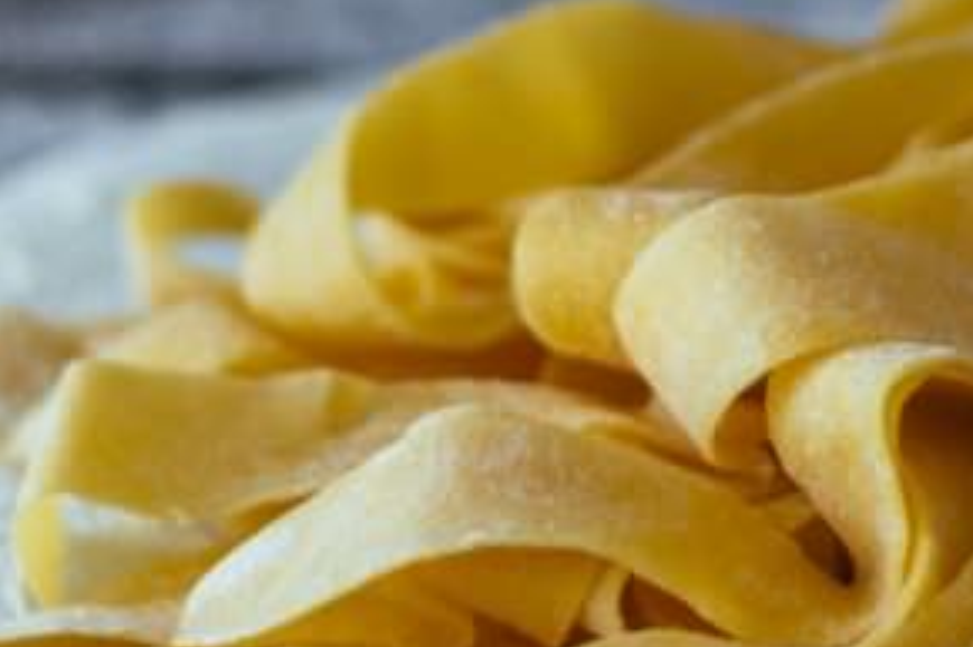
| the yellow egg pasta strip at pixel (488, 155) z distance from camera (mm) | 569 |
